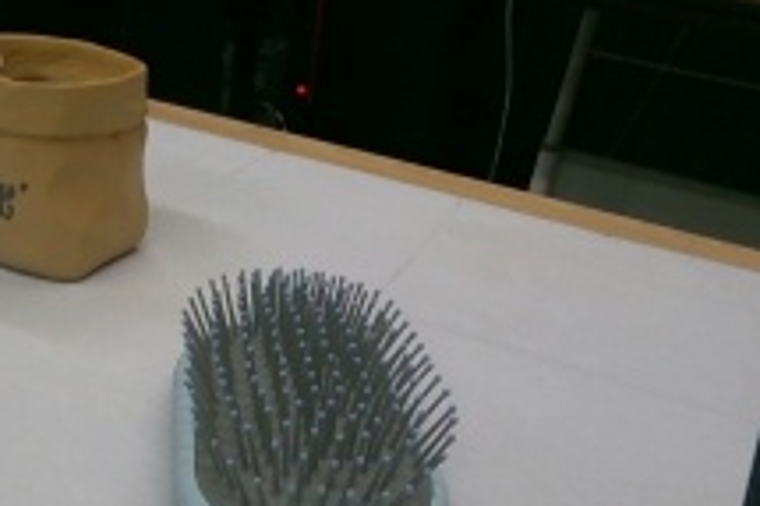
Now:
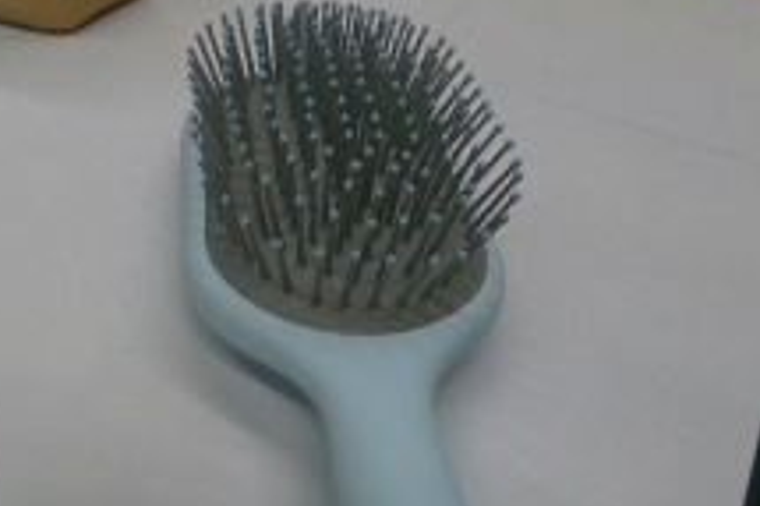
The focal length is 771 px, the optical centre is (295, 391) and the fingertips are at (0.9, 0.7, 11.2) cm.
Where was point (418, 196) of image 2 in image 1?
[372, 440]
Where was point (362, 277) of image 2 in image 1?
[327, 505]
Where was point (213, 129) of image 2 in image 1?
[203, 379]
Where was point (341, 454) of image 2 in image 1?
out of view
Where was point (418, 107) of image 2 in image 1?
[371, 364]
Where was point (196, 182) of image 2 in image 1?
[186, 419]
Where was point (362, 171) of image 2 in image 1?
[325, 419]
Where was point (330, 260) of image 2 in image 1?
[301, 492]
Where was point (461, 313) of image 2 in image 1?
out of view
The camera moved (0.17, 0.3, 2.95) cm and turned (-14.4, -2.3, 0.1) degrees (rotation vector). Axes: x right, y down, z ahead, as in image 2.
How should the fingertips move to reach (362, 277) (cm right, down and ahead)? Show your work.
Same point in image 1: (327, 505)
Lens distortion: small
With the camera's turn undone = (327, 505) rotated by (14.4, 2.3, -0.1) degrees = (358, 310)
Parallax in y = 310 - 277 = 33 px
Pixels from centre = 310 - 391 = -81 px
Depth = (focal length * move down - pixels from centre * move ahead) / parallax = (771 * 0.3 - (-81) * 2.95) / 33 = (231.3 - (-238.95)) / 33 = 470.25 / 33 = 14.2 cm
Right of the camera = (x - centre x) * depth / focal length = (362 - 295) * 14.2 / 771 = 1.2 cm
Down from the camera = (y - centre y) * depth / focal length = (277 - 391) * 14.2 / 771 = -2.1 cm
Offset = (right, down, depth) - fingertips = (1.2, -2.1, 14.2) - (0.9, 0.7, 11.2) = (0.3, -2.8, 3.0) cm
Between the fingers? no
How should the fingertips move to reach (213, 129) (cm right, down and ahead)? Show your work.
Same point in image 1: (203, 379)
Lens distortion: small
With the camera's turn undone = (203, 379) rotated by (14.4, 2.3, -0.1) degrees = (231, 181)
Parallax in y = 181 - 129 = 52 px
Pixels from centre = 181 - 391 = -210 px
Depth = (focal length * move down - pixels from centre * move ahead) / parallax = (771 * 0.3 - (-210) * 2.95) / 52 = (231.3 - (-619.5)) / 52 = 850.8 / 52 = 16.4 cm
Right of the camera = (x - centre x) * depth / focal length = (213 - 295) * 16.4 / 771 = -1.7 cm
Down from the camera = (y - centre y) * depth / focal length = (129 - 391) * 16.4 / 771 = -5.6 cm
Offset = (right, down, depth) - fingertips = (-1.7, -5.6, 16.4) - (0.9, 0.7, 11.2) = (-2.6, -6.3, 5.2) cm
Between the fingers? no
